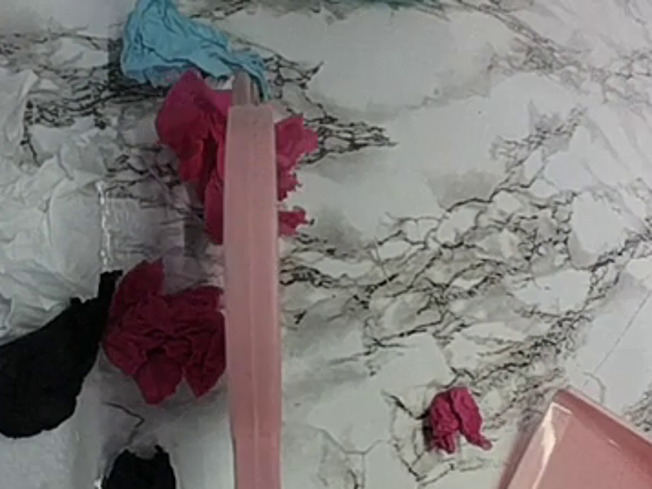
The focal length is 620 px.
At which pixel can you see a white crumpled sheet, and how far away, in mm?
(8, 203), 224 mm

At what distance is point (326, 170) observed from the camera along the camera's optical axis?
0.989ft

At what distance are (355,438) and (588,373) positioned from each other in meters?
0.174

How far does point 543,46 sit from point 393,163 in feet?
0.662

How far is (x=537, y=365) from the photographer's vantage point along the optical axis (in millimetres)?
333

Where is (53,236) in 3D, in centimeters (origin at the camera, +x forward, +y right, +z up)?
(23.0, -10.8, 0.4)

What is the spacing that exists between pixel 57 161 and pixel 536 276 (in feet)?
0.878

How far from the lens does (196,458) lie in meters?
0.231

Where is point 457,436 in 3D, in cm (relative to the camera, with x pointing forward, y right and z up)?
(28.8, 6.6, -9.3)

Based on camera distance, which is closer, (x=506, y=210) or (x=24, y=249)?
(x=24, y=249)

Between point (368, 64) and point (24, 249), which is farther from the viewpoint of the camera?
point (368, 64)

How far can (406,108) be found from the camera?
341 mm

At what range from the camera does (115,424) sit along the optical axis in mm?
220

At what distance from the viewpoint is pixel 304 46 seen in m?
0.320

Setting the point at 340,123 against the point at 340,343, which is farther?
the point at 340,123

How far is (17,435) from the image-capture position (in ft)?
0.651

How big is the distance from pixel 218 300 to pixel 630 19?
518mm

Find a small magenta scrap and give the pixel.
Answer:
(455, 416)

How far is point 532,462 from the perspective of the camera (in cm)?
30.9

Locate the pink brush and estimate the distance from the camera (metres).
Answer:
[252, 367], 0.105 metres
